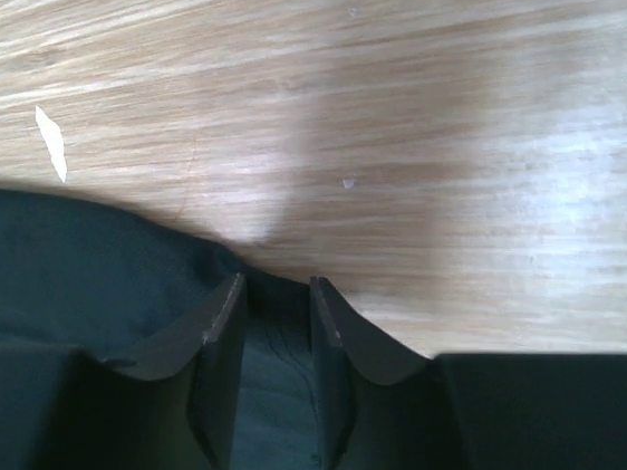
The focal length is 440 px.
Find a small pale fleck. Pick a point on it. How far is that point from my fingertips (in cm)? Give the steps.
Where the fingertips would meet: pixel (275, 281), depth ≈ 14.9 cm
Small pale fleck: pixel (50, 131), depth ≈ 16.8 cm
Forward = object depth - fingertip depth = 16.8 - 14.9 = 1.9 cm
Right of the fingertips ≈ -8.8 cm
Down from the fingertips ≈ -5.6 cm
Straight-line distance = sqrt(forward^2 + right^2 + down^2) = sqrt(1.9^2 + (-8.8)^2 + (-5.6)^2) = 10.6 cm
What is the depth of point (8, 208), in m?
0.20
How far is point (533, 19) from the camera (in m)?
0.10
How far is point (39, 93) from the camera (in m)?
0.16
